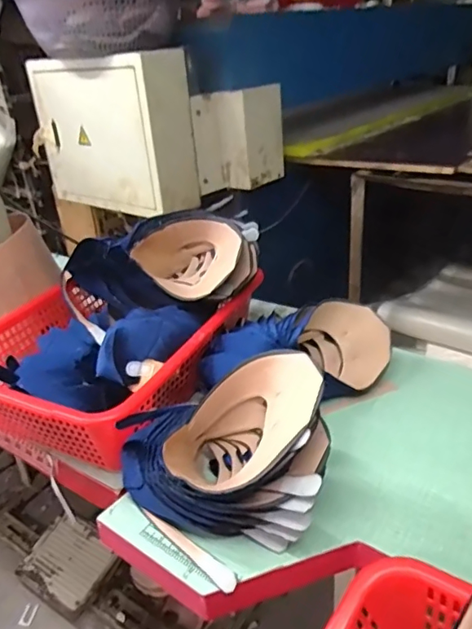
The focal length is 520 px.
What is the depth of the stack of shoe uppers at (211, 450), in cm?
54.6
